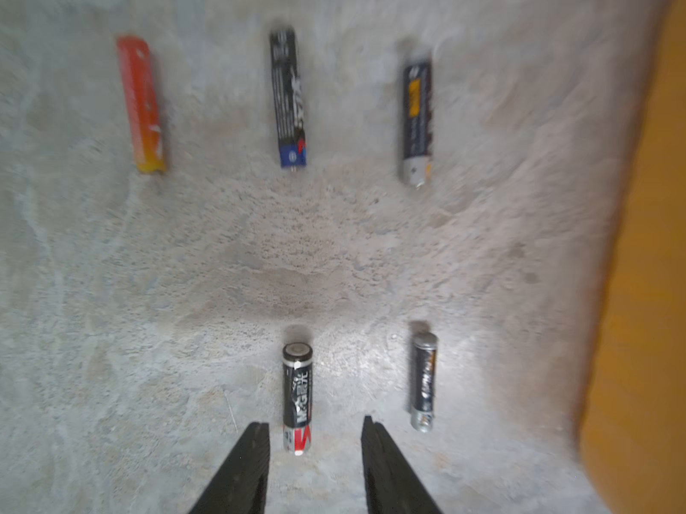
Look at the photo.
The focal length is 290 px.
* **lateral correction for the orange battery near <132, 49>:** Left.
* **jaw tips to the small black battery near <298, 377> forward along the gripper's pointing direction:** 1.0 inches.
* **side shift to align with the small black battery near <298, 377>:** 0.3 inches to the left.
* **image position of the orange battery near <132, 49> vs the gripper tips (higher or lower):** Higher.
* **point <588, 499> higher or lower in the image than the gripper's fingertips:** Lower.
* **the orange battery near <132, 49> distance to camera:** 4.0 inches.
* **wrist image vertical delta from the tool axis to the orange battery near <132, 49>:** 4.2 inches up.
